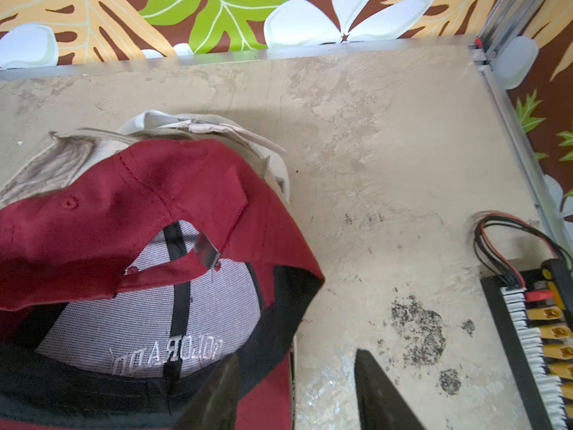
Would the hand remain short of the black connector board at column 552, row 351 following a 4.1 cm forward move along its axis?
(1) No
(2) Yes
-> 2
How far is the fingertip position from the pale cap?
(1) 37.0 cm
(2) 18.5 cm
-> 2
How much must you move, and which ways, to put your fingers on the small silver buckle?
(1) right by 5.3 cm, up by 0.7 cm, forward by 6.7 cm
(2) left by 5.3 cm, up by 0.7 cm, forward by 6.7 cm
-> 2
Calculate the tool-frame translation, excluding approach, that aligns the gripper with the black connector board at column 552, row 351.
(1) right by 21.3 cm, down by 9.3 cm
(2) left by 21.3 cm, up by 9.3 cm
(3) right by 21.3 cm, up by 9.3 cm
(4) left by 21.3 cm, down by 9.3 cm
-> 1
